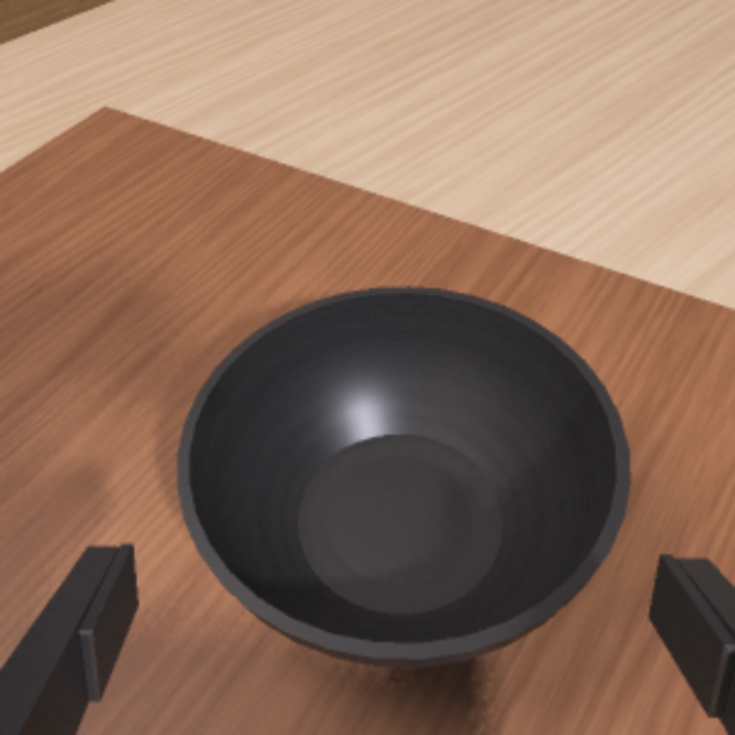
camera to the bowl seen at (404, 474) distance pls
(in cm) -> around 21.3 cm
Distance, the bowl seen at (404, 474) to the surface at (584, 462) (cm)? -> around 5.2 cm
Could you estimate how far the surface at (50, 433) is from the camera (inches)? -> around 9.2 in
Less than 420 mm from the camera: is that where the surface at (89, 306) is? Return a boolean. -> true
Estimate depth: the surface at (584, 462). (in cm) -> around 18.5 cm
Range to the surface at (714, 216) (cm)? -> around 29.0 cm
